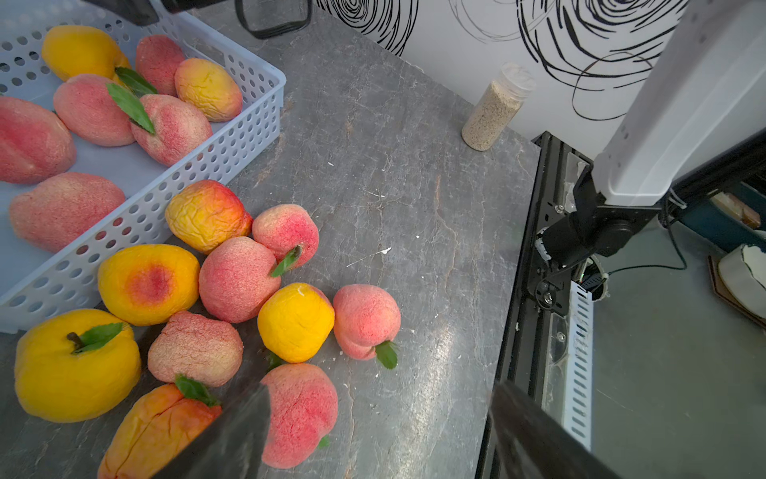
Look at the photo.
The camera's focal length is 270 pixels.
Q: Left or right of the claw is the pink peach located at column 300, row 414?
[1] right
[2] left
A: 2
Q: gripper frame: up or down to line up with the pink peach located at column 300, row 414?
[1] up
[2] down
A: 2
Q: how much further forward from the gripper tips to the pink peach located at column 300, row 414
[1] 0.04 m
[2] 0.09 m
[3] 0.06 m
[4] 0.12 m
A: 3
